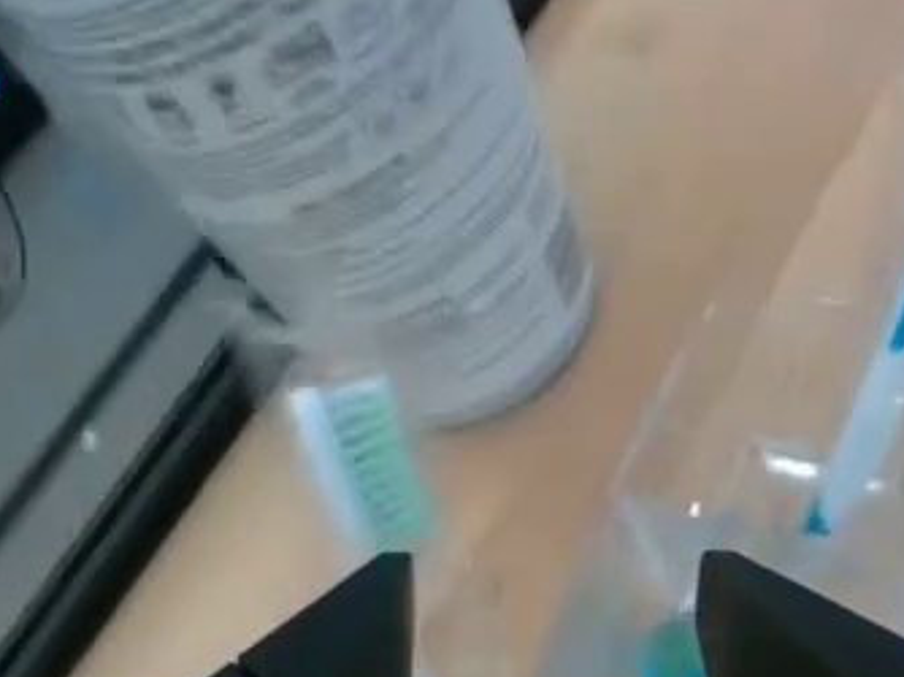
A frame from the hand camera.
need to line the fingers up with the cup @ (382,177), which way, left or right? left
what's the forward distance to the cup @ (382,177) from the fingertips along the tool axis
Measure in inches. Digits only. 4.7
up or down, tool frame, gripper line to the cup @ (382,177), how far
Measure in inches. 1.6 up
